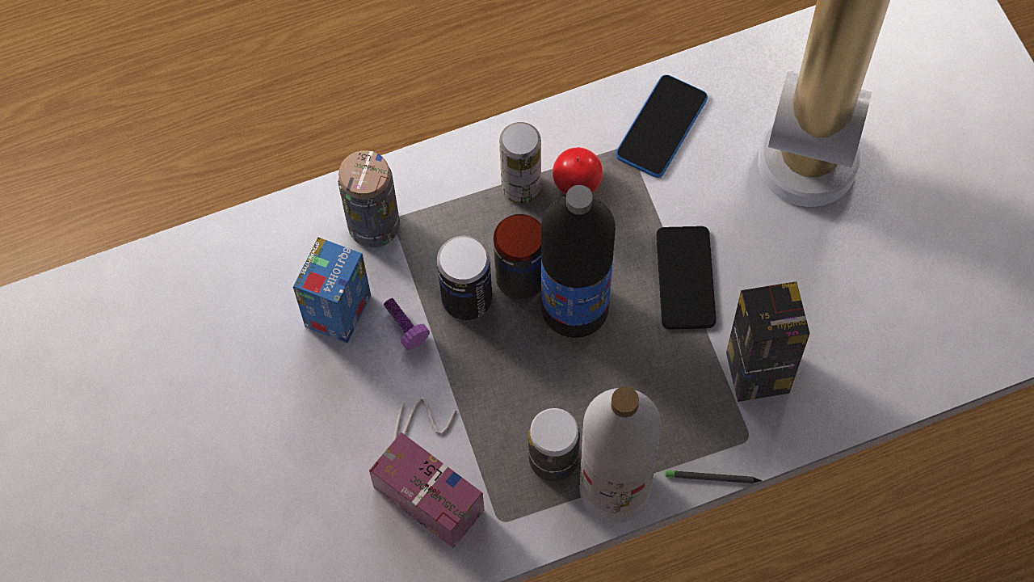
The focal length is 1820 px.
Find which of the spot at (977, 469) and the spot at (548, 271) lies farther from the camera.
The spot at (977, 469), by depth.
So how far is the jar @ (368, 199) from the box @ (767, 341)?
Best guess: 0.53 m.
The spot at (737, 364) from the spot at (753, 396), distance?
About 0.06 m, straight-line.
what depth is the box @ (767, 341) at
Roughly 2.13 m from the viewpoint.
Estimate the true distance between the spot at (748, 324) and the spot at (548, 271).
My estimate is 0.25 m.
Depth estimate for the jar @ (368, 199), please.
I'd say 2.28 m.
